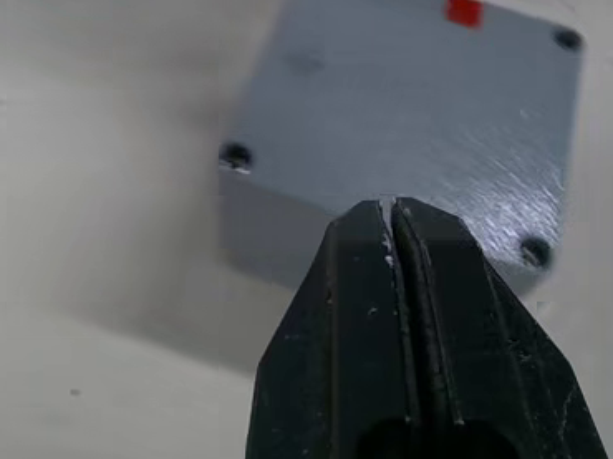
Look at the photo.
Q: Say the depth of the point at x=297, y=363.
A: 6.7 centimetres from the camera.
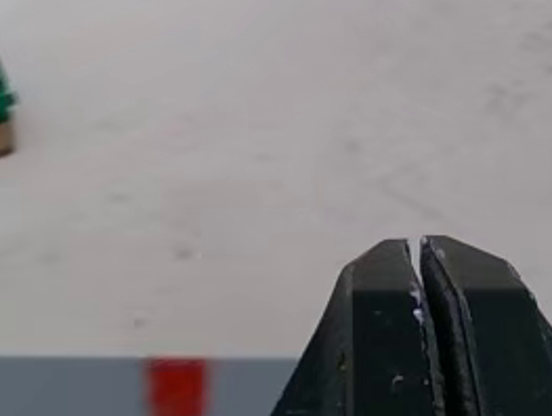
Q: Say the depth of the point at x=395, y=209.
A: 21.4 centimetres from the camera.
